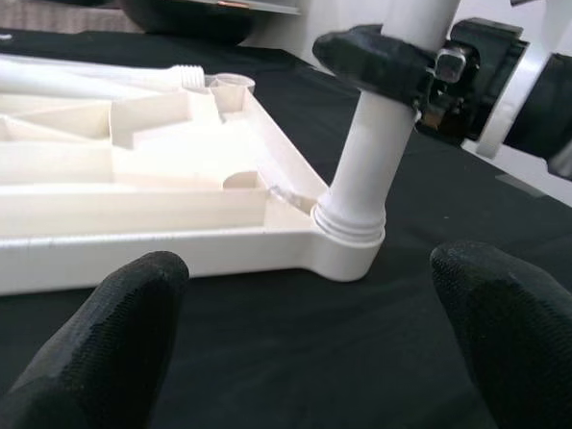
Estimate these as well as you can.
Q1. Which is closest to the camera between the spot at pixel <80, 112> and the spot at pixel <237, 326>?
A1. The spot at pixel <237, 326>

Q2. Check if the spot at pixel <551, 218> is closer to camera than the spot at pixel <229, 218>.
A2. Nope

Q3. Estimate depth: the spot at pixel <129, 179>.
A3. 317mm

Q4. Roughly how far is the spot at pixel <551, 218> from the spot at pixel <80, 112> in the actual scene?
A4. 506mm

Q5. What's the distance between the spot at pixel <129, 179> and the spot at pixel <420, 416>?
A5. 265mm

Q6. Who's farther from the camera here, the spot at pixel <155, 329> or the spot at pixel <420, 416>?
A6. The spot at pixel <420, 416>

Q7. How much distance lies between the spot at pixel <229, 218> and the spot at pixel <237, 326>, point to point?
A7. 89mm

